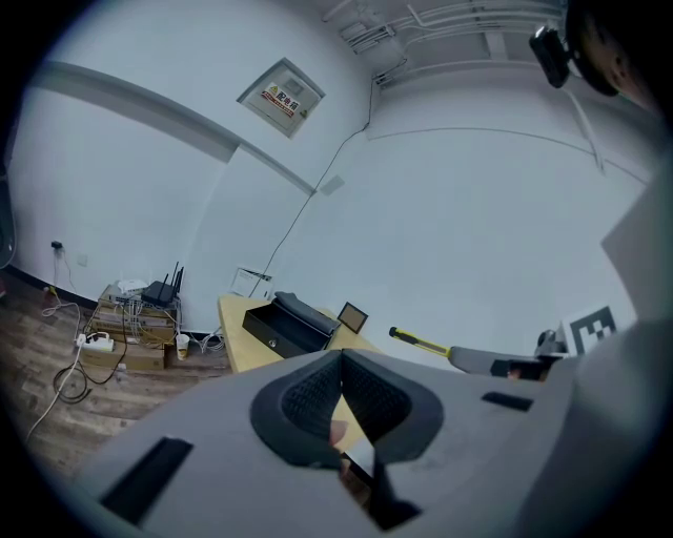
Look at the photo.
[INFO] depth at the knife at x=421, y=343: 8 in.
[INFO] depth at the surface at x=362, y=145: 46 in.
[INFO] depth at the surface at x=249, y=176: 35 in.
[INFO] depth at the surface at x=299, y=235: 51 in.
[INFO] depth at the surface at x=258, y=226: 42 in.
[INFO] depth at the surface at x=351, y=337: 27 in.
